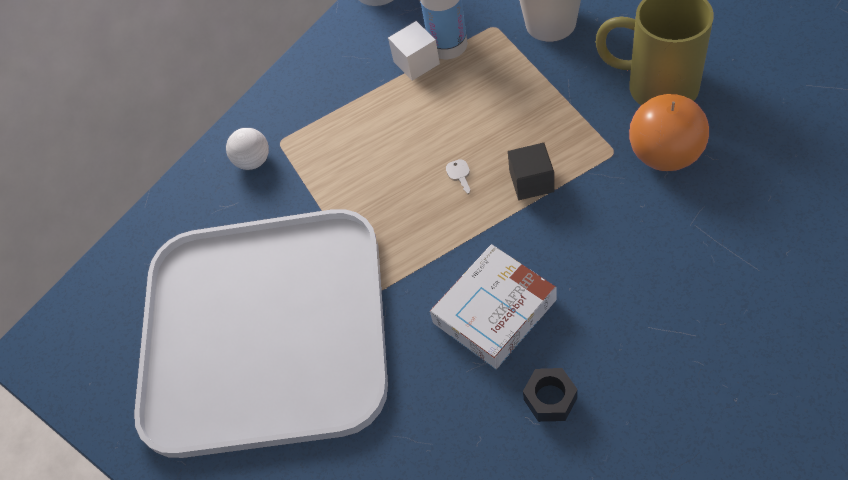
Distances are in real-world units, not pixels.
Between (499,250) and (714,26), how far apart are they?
0.362 meters

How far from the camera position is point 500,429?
0.719 meters

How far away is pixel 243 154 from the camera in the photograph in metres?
0.868

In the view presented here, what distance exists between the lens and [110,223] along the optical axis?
4.200ft

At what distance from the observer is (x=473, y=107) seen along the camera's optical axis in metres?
0.902

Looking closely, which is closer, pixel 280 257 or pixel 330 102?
pixel 280 257

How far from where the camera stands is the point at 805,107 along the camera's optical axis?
84.6cm

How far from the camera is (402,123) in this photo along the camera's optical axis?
904 mm

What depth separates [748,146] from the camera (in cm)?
83.1

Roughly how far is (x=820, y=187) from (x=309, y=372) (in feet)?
1.623

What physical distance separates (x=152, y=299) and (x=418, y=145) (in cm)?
30.1

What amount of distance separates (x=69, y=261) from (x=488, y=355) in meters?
0.768

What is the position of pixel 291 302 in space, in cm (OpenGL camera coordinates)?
(-12.3, -5.8, -80.6)

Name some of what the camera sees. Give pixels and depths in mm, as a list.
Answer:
- key [459,173]: 856 mm
- ball [247,148]: 867 mm

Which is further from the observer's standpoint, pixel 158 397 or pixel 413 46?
pixel 413 46

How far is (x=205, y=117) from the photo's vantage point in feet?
4.403

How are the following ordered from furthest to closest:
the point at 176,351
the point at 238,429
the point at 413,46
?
1. the point at 413,46
2. the point at 176,351
3. the point at 238,429

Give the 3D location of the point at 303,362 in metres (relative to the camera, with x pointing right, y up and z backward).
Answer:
(-0.107, -0.109, -0.772)
